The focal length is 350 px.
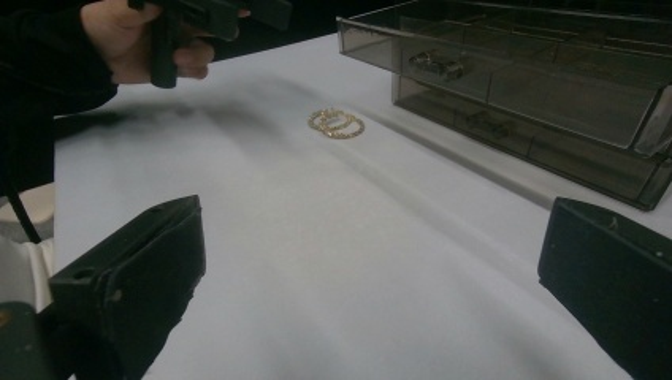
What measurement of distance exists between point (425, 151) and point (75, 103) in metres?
0.354

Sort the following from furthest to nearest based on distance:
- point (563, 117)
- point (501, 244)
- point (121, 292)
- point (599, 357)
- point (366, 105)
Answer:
point (366, 105)
point (501, 244)
point (563, 117)
point (599, 357)
point (121, 292)

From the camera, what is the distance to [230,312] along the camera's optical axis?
7.05 inches

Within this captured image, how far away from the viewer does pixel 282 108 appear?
384 millimetres

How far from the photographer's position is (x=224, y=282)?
0.640 ft

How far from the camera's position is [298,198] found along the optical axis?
25.2 centimetres

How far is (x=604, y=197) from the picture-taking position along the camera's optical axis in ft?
0.752

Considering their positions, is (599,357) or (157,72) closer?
(599,357)

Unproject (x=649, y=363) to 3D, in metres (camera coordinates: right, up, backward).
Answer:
(0.058, -0.032, -0.063)

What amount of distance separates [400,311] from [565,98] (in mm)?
137

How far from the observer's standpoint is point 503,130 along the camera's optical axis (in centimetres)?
27.6

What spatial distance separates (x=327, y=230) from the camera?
223 mm

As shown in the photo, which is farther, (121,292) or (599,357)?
(599,357)

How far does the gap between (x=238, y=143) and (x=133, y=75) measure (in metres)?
0.133

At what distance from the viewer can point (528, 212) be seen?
22.3 cm

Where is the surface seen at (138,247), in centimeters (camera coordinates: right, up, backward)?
(-3.9, -1.1, -6.7)

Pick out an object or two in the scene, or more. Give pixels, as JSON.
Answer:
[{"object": "smoked clear drawer box", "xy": [547, 72]}]

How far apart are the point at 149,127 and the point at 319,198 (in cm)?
23.1
